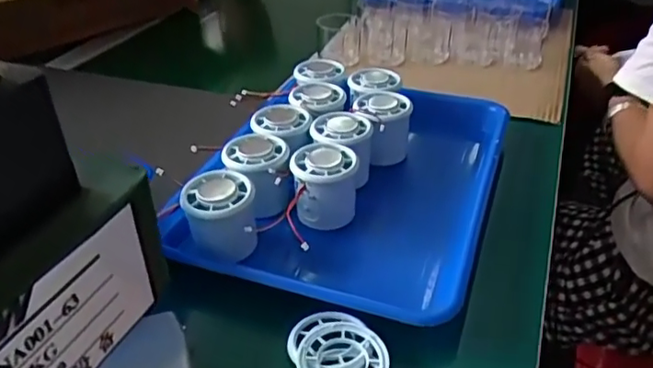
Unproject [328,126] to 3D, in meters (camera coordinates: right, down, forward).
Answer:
(0.002, -0.052, 0.517)

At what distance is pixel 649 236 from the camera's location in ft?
2.32

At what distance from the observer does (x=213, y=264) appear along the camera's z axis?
41.9 cm

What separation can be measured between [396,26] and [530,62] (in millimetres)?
188

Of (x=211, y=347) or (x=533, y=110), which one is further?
(x=533, y=110)

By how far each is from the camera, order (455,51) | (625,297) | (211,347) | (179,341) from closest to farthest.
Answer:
(179,341)
(211,347)
(625,297)
(455,51)

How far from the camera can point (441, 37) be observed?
0.81 meters

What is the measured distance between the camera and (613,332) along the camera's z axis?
757 millimetres

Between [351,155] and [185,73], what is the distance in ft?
2.43

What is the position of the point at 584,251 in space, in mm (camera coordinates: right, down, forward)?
(348, 91, 775)

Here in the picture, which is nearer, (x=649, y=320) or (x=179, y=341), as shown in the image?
(x=179, y=341)

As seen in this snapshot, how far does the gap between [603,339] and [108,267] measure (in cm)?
79.5

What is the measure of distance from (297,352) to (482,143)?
34.3cm

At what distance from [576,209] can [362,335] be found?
62.4 cm

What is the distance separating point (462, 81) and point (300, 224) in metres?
0.41

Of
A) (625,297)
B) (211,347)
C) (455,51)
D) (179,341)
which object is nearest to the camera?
(179,341)

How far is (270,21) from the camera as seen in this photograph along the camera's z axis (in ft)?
5.66

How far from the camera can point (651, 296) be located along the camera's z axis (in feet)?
2.34

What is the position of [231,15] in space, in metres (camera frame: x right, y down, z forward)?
(-0.265, -0.470, 1.600)

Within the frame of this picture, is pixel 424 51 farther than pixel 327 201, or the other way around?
pixel 424 51

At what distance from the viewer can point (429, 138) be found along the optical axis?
610 mm

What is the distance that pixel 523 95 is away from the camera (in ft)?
2.72

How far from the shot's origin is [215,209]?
0.42 meters
